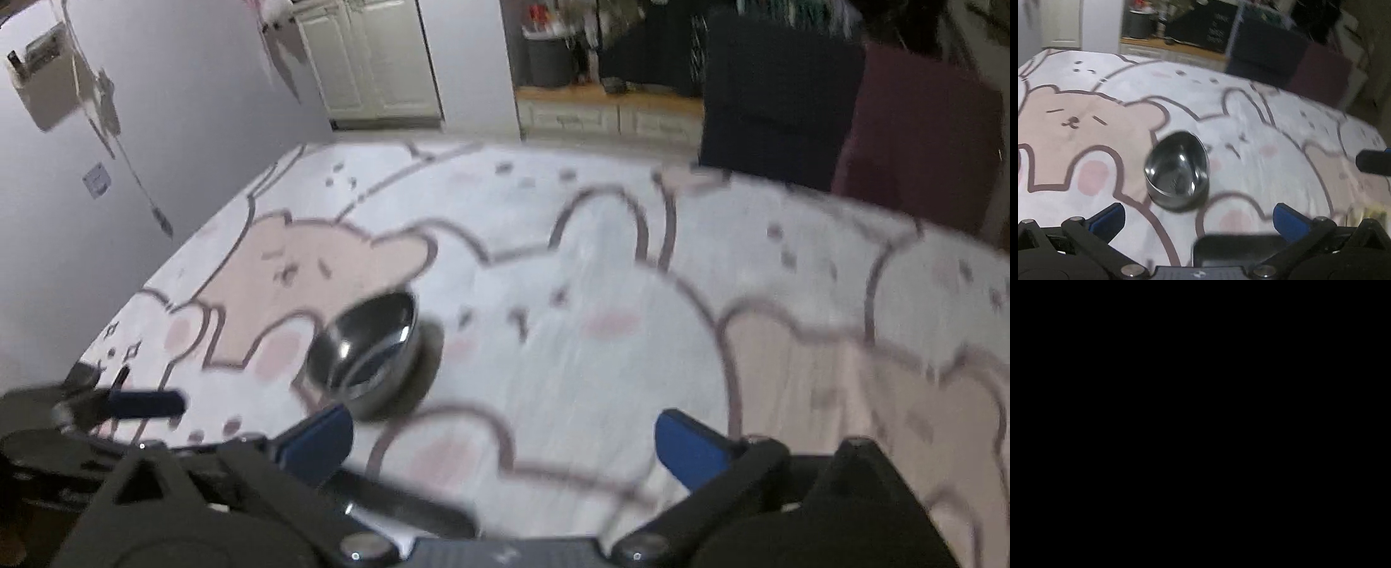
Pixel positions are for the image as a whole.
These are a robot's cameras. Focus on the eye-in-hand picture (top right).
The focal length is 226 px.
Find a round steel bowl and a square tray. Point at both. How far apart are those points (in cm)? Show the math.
Round steel bowl: at (1176, 170), depth: about 33.5 cm
Square tray: at (1229, 245), depth: about 22.5 cm
Difference in the image plane: about 9.8 cm
Depth difference = 33.5 - 22.5 = 11.0 cm
Distance = sqrt(difference in the image plane^2 + depth difference^2) = sqrt(9.8^2 + 11.0^2) = 14.7 cm
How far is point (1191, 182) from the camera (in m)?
0.326
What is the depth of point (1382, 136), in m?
2.238
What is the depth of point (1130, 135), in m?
0.366
